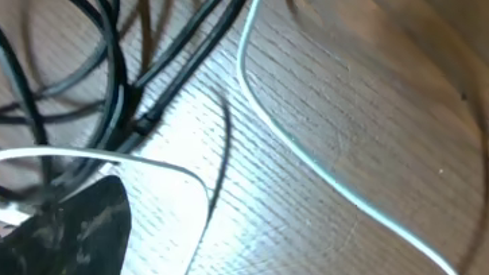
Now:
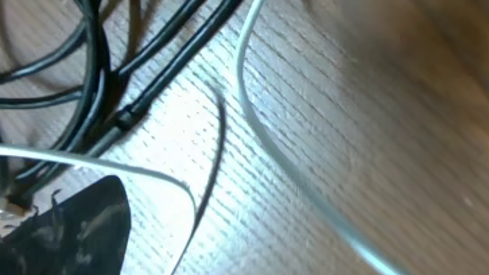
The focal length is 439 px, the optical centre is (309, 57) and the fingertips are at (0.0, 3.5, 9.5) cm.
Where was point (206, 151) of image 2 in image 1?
[215, 148]
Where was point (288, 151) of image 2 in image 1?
[287, 140]
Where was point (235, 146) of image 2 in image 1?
[239, 141]
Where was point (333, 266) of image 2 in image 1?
[332, 239]
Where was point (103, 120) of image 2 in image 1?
[121, 129]
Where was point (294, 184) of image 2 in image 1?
[293, 169]
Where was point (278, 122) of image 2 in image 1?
[276, 116]
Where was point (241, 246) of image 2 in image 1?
[251, 230]
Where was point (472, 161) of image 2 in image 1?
[441, 135]
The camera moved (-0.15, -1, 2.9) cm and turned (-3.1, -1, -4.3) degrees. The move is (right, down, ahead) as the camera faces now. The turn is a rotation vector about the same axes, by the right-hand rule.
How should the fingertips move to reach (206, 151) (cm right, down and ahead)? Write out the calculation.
In image 1: (215, 148)
Lens distortion: small
Corrected for the turn = (215, 148) rotated by (3.1, 1, 4.3) degrees = (218, 116)
Parallax in y = 116 - 151 = -35 px
Pixels from centre = 116 - 57 = 59 px
Depth = (focal length * move down - pixels from centre * move ahead) / parallax = (439 * (-1) - 59 * 2.9) / (-35) = (-439 - 171.1) / (-35) = -610.1 / (-35) = 17.4 cm
Right of the camera = (x - centre x) * depth / focal length = (206 - 309) * 17.4 / 439 = -4.1 cm
Down from the camera = (y - centre y) * depth / focal length = (151 - 57) * 17.4 / 439 = 3.7 cm
From the fingertips = (right, down, depth) - fingertips = (-4.1, 3.7, 17.4) - (0.0, 3.5, 9.5) = (-4.1, 0.2, 7.9) cm
Between the fingers? no
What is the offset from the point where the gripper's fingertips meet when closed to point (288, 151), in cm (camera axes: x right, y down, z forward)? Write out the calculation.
In image 1: (287, 140)
Lens distortion: small
Corrected for the turn = (287, 140) rotated by (3.1, 1, 4.3) degrees = (290, 114)
Parallax in y = 114 - 151 = -37 px
Pixels from centre = 114 - 57 = 57 px
Depth = (focal length * move down - pixels from centre * move ahead) / parallax = (439 * (-1) - 57 * 2.9) / (-37) = (-439 - 165.3) / (-37) = -604.3 / (-37) = 16.3 cm
Right of the camera = (x - centre x) * depth / focal length = (288 - 309) * 16.3 / 439 = -0.8 cm
Down from the camera = (y - centre y) * depth / focal length = (151 - 57) * 16.3 / 439 = 3.5 cm
From the fingertips = (right, down, depth) - fingertips = (-0.8, 3.5, 16.3) - (0.0, 3.5, 9.5) = (-0.8, 0.0, 6.8) cm
Between the fingers? no
